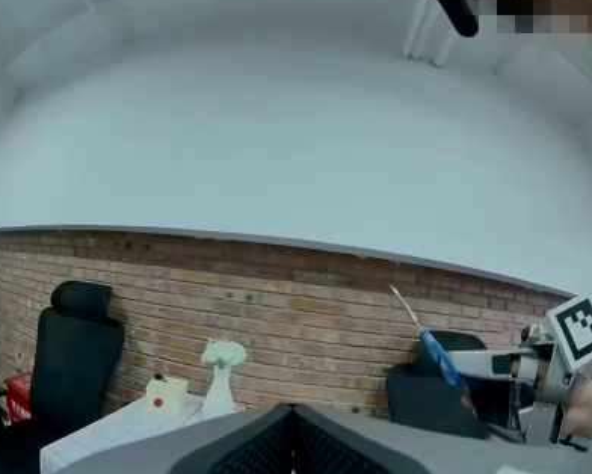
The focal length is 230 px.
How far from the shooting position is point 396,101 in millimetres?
1090

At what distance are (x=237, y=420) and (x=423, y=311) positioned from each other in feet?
3.32

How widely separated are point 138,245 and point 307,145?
0.90 meters

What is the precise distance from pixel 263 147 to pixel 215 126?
0.900 ft

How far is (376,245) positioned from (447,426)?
74.9 cm

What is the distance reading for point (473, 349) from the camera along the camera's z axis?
2.277 ft

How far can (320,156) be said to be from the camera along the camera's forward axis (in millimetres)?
948

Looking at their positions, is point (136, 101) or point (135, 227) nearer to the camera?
point (135, 227)

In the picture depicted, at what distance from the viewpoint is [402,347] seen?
817mm

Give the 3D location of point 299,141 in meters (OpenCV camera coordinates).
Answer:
(0.017, -0.410, 0.975)

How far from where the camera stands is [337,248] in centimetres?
85.4

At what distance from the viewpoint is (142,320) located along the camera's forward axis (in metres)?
0.85

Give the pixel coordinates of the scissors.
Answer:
(434,352)

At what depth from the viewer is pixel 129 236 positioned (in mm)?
992

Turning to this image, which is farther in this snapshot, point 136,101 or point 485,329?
point 136,101

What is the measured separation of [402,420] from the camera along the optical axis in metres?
0.60

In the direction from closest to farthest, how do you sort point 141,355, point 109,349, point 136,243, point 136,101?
point 109,349
point 141,355
point 136,243
point 136,101

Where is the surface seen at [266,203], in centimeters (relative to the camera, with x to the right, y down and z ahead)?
(-11.0, -13.0, 87.5)
